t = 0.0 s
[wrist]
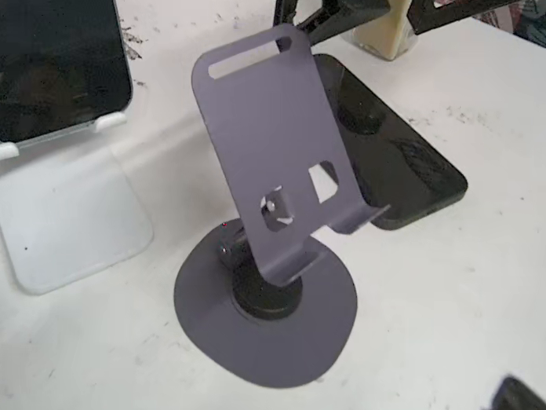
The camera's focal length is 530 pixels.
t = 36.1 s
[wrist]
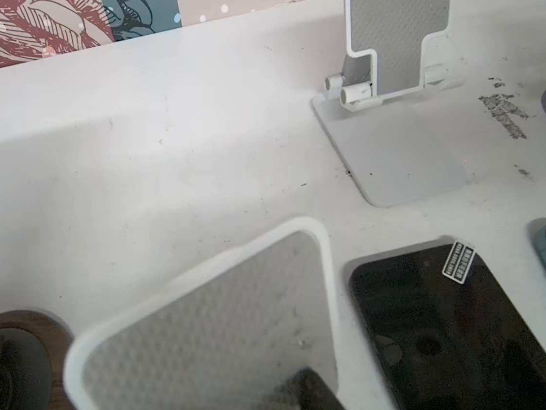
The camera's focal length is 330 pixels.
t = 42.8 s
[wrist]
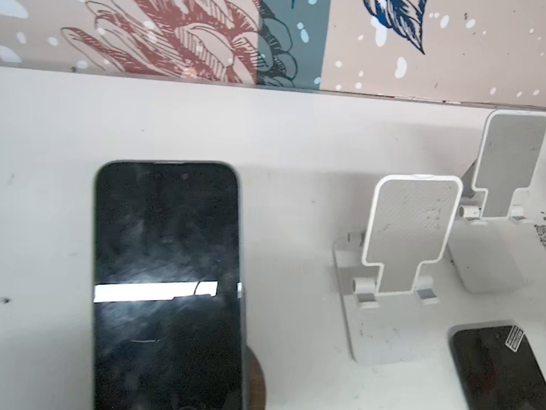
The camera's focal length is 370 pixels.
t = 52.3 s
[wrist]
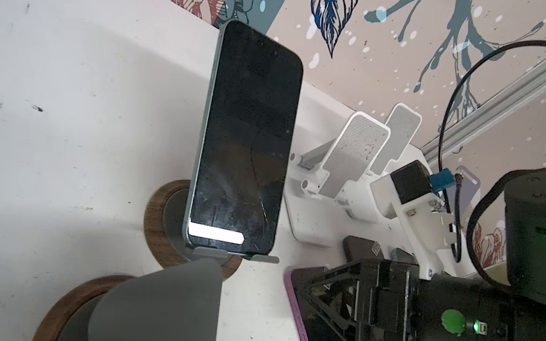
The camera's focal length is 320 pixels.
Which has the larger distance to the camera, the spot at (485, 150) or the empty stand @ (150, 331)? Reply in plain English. The more distant is the spot at (485, 150).
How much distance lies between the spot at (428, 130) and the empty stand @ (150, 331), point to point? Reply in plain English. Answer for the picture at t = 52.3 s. It's about 860 mm.
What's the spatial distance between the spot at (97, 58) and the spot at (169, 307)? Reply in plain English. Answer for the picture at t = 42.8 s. 395 mm or so.
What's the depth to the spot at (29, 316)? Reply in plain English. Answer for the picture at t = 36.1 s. The camera is 170 mm from the spot at (29, 316).
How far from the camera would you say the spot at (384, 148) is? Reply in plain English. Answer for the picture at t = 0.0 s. It's roughly 337 mm from the lens.
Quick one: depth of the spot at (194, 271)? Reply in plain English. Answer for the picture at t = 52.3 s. That's 149 mm.
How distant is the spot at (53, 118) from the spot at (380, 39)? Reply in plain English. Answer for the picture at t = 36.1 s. My estimate is 277 mm.
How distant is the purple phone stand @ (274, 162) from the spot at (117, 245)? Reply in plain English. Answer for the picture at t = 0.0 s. 99 mm or so.
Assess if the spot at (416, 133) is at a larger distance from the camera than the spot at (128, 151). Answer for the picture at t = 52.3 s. yes
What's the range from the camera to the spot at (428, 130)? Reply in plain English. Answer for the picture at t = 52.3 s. Close to 848 mm.
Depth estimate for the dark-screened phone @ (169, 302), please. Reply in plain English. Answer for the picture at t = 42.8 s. The depth is 196 mm.
